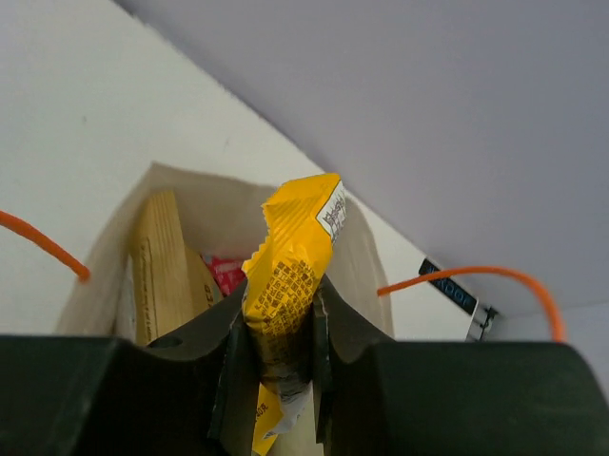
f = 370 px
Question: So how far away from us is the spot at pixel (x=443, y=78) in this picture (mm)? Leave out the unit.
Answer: 369

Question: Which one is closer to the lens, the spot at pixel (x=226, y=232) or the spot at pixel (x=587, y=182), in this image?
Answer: spot at pixel (x=226, y=232)

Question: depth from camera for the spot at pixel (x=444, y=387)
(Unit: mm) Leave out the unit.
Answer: 31

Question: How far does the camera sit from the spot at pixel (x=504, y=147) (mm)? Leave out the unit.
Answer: 388

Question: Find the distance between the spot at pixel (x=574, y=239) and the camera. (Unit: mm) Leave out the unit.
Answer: 424

